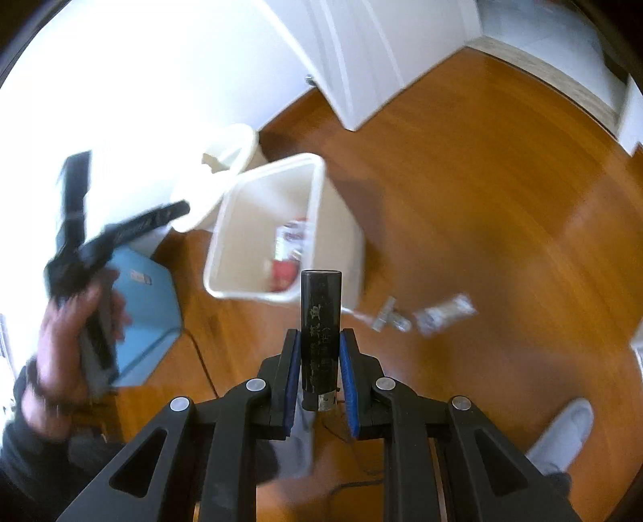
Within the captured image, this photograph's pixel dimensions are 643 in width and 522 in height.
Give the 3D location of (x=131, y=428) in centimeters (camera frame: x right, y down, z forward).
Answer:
(-90.7, 76.0, 76.8)

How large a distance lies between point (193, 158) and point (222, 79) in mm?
274

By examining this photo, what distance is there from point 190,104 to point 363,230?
25.33 inches

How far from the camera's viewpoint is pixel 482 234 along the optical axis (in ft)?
1.41

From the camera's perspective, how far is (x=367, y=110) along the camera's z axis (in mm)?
625

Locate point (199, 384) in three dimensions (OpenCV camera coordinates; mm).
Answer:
(-361, 340, 641)

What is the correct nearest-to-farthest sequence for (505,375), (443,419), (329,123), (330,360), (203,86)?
(443,419) → (330,360) → (505,375) → (203,86) → (329,123)

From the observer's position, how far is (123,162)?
1.819 ft

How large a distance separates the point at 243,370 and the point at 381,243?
0.46 meters

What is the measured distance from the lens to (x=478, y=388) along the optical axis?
35.6 cm

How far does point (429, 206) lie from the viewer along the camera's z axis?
0.50 meters

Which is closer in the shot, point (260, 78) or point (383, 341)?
point (383, 341)

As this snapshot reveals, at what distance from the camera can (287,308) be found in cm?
57.7

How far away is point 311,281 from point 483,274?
440mm

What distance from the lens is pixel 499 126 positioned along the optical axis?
1.479 ft

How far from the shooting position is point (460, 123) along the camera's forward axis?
0.51 metres

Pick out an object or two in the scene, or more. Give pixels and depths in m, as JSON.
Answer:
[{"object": "crinkled silvery wrapper", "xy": [444, 312], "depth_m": 0.427}]

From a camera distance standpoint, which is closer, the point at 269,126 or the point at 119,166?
the point at 119,166
